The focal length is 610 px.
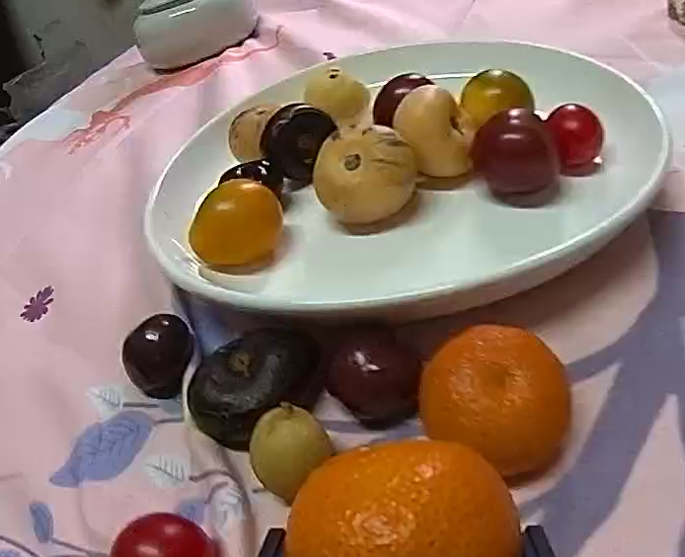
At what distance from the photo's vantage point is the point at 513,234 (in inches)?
9.84

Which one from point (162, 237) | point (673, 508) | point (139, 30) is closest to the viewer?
point (673, 508)

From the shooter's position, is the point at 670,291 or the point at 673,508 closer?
the point at 673,508

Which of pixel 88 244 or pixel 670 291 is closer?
pixel 670 291

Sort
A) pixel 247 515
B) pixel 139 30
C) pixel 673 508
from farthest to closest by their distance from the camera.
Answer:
pixel 139 30, pixel 247 515, pixel 673 508

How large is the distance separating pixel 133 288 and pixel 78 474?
0.115 meters

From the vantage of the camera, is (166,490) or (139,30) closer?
(166,490)

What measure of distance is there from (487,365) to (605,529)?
58mm

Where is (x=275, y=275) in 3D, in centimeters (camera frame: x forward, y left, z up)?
(26.8, 2.9, 0.2)

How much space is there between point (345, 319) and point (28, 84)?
46.17 inches

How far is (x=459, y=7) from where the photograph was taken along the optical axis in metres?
0.542

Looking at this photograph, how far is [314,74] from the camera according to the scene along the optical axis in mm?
386

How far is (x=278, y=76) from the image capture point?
0.500 meters

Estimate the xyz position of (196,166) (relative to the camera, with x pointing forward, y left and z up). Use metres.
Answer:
(0.339, 0.083, 0.066)

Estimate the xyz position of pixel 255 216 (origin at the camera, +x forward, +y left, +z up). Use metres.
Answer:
(0.264, 0.038, 0.027)

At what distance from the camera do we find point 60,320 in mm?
305

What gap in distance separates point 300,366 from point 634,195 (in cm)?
14.7

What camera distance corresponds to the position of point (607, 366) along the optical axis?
19.1 centimetres

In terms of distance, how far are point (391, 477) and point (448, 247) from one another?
162mm

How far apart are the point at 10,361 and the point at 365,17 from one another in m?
0.456

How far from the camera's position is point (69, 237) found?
14.76 inches

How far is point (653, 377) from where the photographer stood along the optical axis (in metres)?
0.183

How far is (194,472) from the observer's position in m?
0.200
